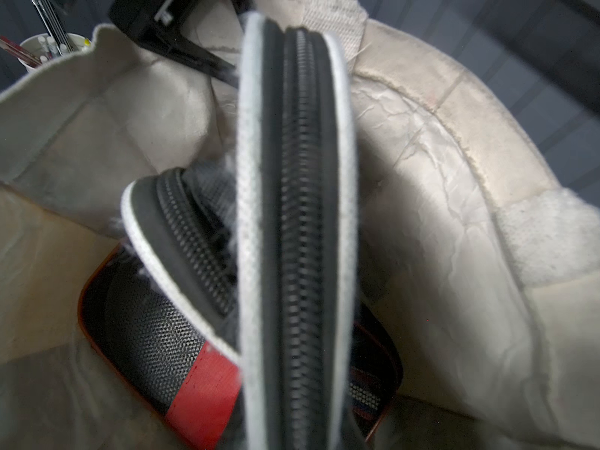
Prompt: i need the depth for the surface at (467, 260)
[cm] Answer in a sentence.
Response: The surface at (467, 260) sits 12.4 centimetres from the camera.

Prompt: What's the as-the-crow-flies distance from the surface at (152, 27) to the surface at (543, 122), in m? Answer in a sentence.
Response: A straight line from the surface at (152, 27) to the surface at (543, 122) would be 0.418 metres long.

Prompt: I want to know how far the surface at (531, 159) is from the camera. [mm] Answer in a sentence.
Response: From the viewpoint of this photo, the surface at (531, 159) is 104 millimetres away.

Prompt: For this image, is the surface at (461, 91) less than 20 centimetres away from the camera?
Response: yep

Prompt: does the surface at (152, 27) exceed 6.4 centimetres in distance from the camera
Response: yep

